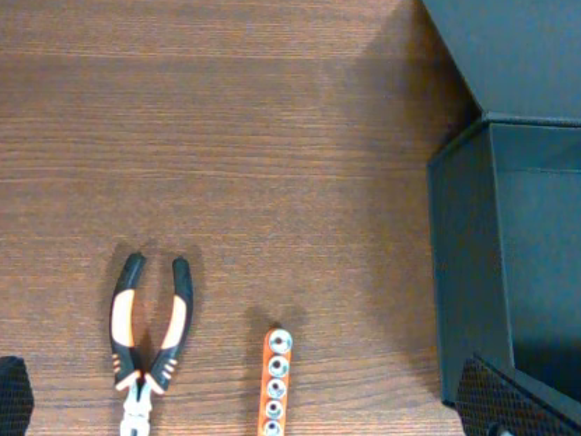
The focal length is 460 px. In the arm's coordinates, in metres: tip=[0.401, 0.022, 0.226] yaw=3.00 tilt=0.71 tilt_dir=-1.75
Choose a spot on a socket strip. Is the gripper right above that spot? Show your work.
Socket strip: at (279, 341)
Spot straight below the gripper: (236, 347)
Error right in the image: about 0.029 m
Error up in the image: about 0.004 m
Image right, in the arm's axes = (cos(yaw), sin(yaw)) = (cos(3.00), sin(3.00)) = (-0.990, 0.141)
Image up, in the arm's axes = (-sin(yaw), cos(yaw)) = (-0.141, -0.990)
Move = error right * image right + error up * image up = 0.029 * (-0.990, 0.141) + 0.004 * (-0.141, -0.990) = (-0.029, 0.000) m
Target = tip + move = (0.401, 0.022) + (-0.029, 0.000) = (0.372, 0.022) m
Length of the move = sqrt((-0.029)^2 + 0.000^2) = 0.029 m
Lined up (within 0.02 m)? 0.029 >= 0.02, so no
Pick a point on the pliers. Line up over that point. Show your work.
Pliers: at (144, 383)
Spot straight below the gripper: (236, 347)
Error right in the image: about -0.061 m
Error up in the image: about -0.024 m
Image right, in the arm's axes = (cos(yaw), sin(yaw)) = (cos(3.00), sin(3.00)) = (-0.990, 0.141)
Image up, in the arm's axes = (-sin(yaw), cos(yaw)) = (-0.141, -0.990)
Move = error right * image right + error up * image up = -0.061 * (-0.990, 0.141) + (-0.024) * (-0.141, -0.990) = (0.064, 0.015) m
Target = tip + move = (0.401, 0.022) + (0.064, 0.015) = (0.465, 0.037) m
Length of the move = sqrt(0.064^2 + 0.015^2) = 0.066 m
Lined up already (within 0.02 m)? 0.066 >= 0.02, so no
